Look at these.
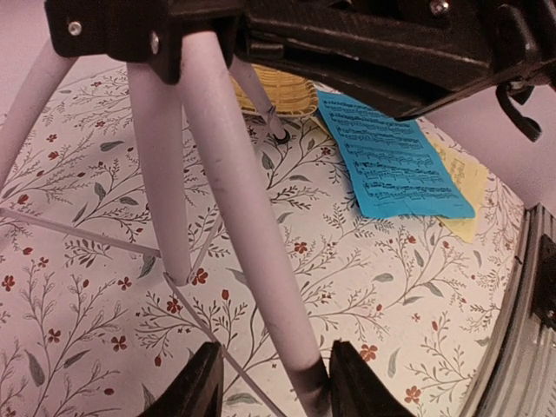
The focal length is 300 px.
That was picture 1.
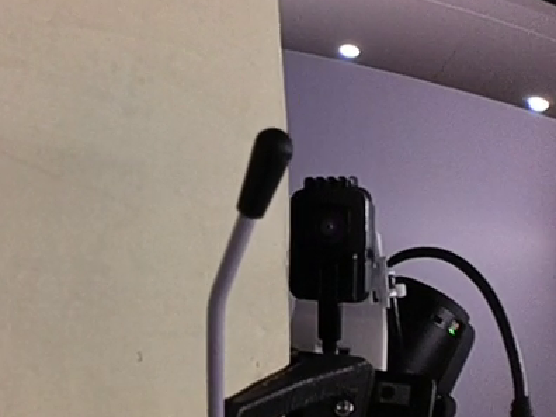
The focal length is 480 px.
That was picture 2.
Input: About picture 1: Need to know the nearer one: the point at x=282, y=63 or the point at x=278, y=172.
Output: the point at x=282, y=63
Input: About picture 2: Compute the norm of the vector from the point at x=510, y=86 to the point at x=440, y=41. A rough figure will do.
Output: 62cm
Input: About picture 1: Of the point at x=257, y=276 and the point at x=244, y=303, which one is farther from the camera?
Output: the point at x=244, y=303
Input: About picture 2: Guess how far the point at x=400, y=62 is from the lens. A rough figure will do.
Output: 288cm
